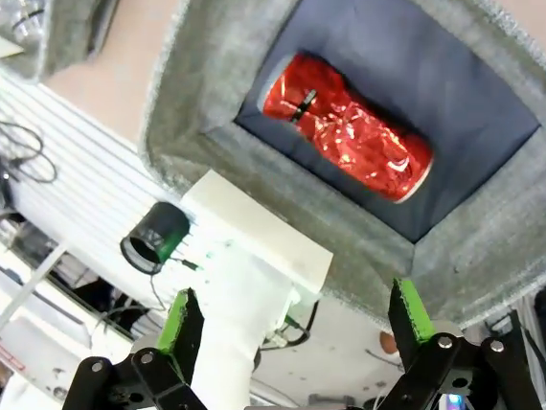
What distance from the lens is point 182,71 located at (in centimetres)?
22.7

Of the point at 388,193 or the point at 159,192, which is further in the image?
the point at 159,192

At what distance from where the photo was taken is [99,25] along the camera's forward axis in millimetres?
266

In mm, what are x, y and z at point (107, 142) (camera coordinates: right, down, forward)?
(-280, -106, 541)

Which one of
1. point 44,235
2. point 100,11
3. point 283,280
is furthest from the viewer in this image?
point 44,235

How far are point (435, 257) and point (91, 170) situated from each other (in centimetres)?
58.0

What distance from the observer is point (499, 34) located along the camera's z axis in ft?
0.533

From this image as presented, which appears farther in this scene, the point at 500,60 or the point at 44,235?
the point at 44,235

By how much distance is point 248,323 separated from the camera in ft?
1.524

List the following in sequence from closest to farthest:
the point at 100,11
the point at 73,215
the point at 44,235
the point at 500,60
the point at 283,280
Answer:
1. the point at 500,60
2. the point at 100,11
3. the point at 283,280
4. the point at 73,215
5. the point at 44,235

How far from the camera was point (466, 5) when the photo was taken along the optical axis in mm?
158

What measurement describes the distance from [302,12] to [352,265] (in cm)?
20.9

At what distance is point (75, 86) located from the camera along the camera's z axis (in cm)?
32.7

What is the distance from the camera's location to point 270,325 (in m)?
0.495

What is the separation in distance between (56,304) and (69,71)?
68.7 cm

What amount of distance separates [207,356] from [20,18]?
47.6 cm

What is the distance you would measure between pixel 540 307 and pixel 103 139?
1.320 metres

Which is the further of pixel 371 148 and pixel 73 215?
pixel 73 215

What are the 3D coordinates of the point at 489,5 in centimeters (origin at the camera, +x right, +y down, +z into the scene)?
(9.2, -8.7, 11.3)

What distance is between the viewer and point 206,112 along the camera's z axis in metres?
0.286

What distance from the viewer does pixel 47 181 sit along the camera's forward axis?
650mm

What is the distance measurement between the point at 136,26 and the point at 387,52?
217 mm

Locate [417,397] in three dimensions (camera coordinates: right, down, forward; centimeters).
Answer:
(3.6, 4.9, 7.4)
